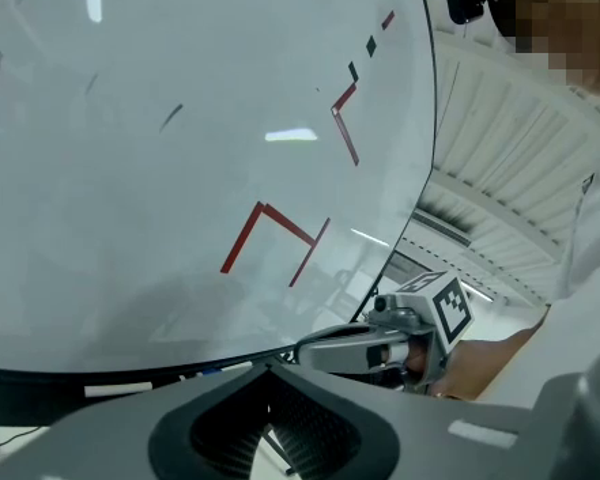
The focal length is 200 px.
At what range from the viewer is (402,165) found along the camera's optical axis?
1.663ft

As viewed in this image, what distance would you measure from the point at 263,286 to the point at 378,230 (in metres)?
0.42

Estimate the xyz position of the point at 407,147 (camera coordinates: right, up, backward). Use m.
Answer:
(0.274, 0.237, -0.491)

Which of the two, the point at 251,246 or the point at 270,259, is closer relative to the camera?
the point at 251,246

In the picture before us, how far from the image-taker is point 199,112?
0.12 metres

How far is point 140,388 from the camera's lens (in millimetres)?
133

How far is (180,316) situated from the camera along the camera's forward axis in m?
0.17

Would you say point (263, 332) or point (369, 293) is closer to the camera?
point (263, 332)

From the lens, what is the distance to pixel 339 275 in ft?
1.54

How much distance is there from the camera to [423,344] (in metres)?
0.18

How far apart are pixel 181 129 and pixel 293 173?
124 millimetres

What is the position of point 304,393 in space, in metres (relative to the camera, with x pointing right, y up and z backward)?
(0.003, -0.057, -0.065)

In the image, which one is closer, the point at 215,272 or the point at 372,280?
the point at 215,272

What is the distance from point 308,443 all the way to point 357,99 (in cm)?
34.3

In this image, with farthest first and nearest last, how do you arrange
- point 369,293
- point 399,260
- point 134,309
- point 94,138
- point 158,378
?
point 399,260 > point 369,293 > point 158,378 > point 134,309 > point 94,138

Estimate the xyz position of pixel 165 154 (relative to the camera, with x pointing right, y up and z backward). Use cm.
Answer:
(-8.7, 6.0, -11.6)

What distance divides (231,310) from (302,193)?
16.6 cm

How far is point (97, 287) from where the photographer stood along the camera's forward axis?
10.2 centimetres

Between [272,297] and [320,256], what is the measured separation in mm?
113

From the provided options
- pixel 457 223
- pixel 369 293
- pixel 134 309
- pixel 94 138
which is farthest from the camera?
pixel 457 223

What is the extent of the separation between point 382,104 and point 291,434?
424 millimetres

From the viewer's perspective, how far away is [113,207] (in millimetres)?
100

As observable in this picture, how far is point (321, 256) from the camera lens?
35.6cm
